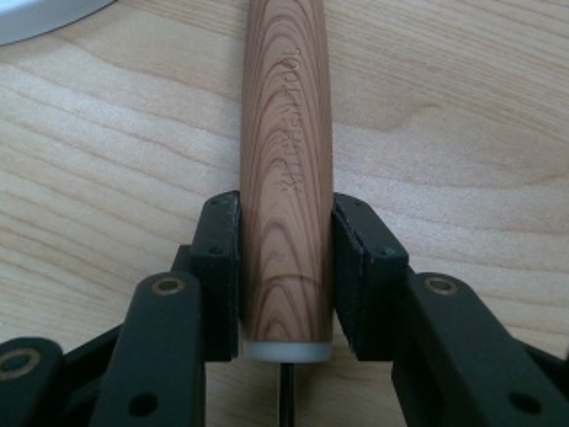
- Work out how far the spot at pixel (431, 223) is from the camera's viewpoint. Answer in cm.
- Approx. 11.7 cm
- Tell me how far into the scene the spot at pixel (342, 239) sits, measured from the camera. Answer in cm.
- Approx. 8.3 cm
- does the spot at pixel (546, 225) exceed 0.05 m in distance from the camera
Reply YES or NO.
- YES
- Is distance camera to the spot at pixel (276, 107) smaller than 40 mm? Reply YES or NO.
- NO
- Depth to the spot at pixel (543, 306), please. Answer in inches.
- Approx. 4.6 in
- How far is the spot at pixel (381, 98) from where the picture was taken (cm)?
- Approx. 12.1 cm
